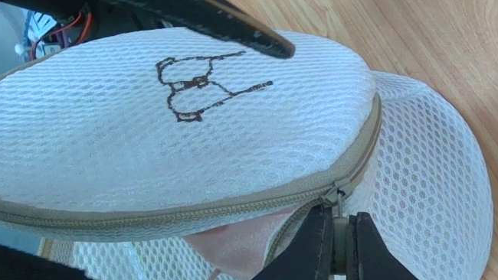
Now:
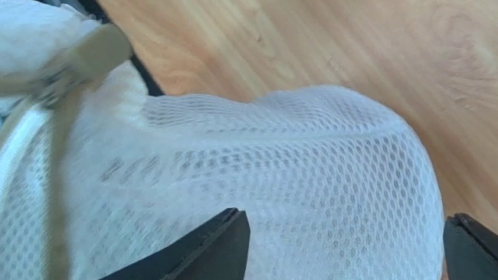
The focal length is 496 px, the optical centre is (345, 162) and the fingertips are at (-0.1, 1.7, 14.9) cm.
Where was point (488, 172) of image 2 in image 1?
out of view
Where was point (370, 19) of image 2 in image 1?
[442, 25]
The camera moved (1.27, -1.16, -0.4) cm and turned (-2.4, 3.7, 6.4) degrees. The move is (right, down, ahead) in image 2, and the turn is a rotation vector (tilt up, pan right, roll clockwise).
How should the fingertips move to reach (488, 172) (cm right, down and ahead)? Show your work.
Same point in image 1: out of view, so can't triangulate
Depth by eye ≈ 25.5 cm
Right of the camera = (x - centre x) * depth / focal length = (488 - 345) * 25.5 / 496 = 7.4 cm
Down from the camera = (y - centre y) * depth / focal length = (172 - 162) * 25.5 / 496 = 0.5 cm
From the fingertips = (right, down, depth) - fingertips = (7.4, 0.5, 25.5) - (-0.1, 1.7, 14.9) = (7.5, -1.2, 10.6) cm
Is that point where the fingertips would close? no
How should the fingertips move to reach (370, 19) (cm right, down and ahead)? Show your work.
Same point in image 1: (442, 25)
Lens distortion: small
With the camera's turn undone = (442, 25) rotated by (2.4, -3.7, -6.4) degrees = (393, -4)
Disparity in x = 393 - 370 = 23 px
Pixels from centre = 393 - 345 = 48 px
Depth = (focal length * move right - pixels from centre * move ahead) / disparity = (496 * 1.27 - 48 * (-0.4)) / 23 = (629.92 - (-19.2)) / 23 = 649.12 / 23 = 28.2 cm
Right of the camera = (x - centre x) * depth / focal length = (370 - 345) * 28.2 / 496 = 1.4 cm
Down from the camera = (y - centre y) * depth / focal length = (19 - 162) * 28.2 / 496 = -8.1 cm
From the fingertips = (right, down, depth) - fingertips = (1.4, -8.1, 28.2) - (-0.1, 1.7, 14.9) = (1.5, -9.8, 13.3) cm
Is that point where the fingertips would close? no
